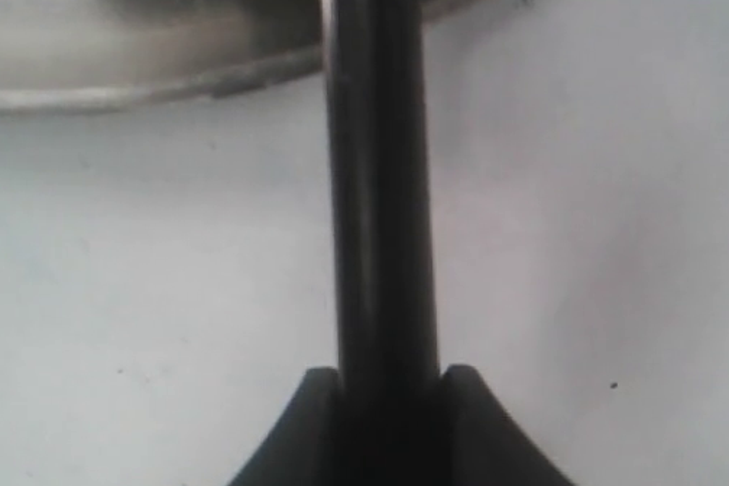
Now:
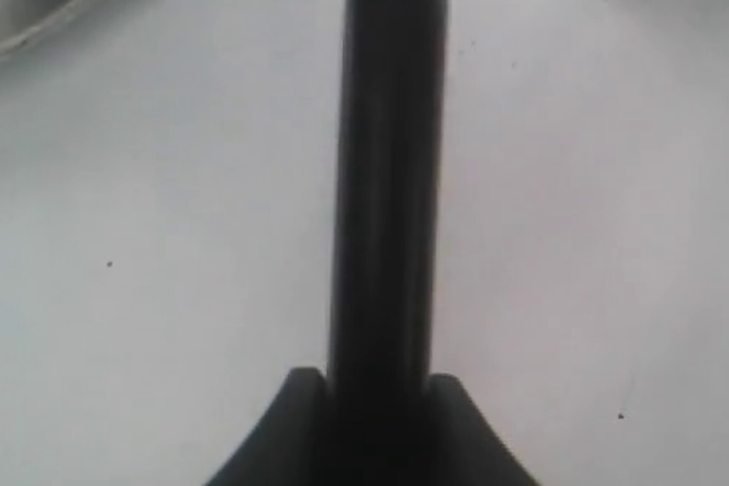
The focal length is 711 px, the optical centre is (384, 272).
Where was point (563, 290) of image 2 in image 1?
out of view
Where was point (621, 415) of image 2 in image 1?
out of view
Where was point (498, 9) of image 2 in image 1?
out of view
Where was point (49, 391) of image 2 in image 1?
out of view
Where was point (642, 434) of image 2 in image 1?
out of view
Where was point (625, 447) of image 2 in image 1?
out of view
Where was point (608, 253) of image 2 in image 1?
out of view
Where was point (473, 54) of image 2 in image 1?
out of view
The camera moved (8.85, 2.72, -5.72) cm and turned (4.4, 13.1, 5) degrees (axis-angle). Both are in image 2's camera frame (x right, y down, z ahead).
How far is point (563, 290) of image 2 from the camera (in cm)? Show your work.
Same point in image 1: out of view, so can't triangulate
Depth by eye: about 26.2 cm
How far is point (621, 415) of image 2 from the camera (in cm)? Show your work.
Same point in image 1: out of view, so can't triangulate
Depth by eye: about 28.6 cm
